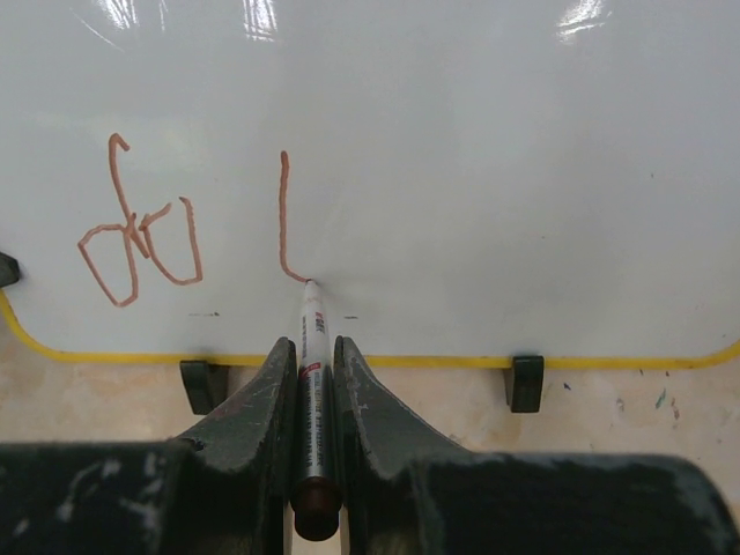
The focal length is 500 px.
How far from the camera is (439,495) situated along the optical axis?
36 mm

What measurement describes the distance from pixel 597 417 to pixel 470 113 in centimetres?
16.6

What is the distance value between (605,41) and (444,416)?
177 mm

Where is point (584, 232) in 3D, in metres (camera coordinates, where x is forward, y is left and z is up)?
(0.203, -0.084, 0.017)

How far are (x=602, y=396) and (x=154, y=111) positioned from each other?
0.244 m

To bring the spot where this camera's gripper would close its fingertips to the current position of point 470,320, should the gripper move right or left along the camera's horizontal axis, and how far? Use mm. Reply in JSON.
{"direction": "right", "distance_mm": 59}

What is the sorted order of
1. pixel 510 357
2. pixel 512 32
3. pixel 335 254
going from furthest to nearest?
1. pixel 510 357
2. pixel 335 254
3. pixel 512 32

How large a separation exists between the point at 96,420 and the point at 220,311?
4.20 inches

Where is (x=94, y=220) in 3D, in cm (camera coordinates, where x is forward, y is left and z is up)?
(20.8, 12.0, 2.5)

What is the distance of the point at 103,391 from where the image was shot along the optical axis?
26.9 cm

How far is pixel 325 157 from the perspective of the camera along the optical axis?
0.191 meters

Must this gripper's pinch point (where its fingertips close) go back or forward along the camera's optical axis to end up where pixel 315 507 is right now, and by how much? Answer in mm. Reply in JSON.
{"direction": "back", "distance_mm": 64}

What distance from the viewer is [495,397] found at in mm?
260

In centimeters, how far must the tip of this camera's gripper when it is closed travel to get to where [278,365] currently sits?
3.2

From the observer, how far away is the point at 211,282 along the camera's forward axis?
0.730 feet

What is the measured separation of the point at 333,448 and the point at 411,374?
0.174 metres

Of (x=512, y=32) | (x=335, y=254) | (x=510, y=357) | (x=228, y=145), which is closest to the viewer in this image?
(x=512, y=32)

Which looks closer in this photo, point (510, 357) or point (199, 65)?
point (199, 65)

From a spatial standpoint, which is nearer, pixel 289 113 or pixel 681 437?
pixel 289 113

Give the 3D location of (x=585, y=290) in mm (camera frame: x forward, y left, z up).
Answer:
(217, -90, -6)

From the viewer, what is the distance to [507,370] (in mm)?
257

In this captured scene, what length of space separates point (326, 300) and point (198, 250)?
0.199 feet

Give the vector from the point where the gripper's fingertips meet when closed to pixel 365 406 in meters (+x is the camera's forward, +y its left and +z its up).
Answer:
(-0.053, -0.014, -0.003)

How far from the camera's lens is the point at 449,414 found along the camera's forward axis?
25.7cm

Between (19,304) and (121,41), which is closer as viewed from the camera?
(121,41)

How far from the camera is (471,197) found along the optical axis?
197 millimetres

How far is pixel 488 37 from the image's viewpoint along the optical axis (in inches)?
6.61
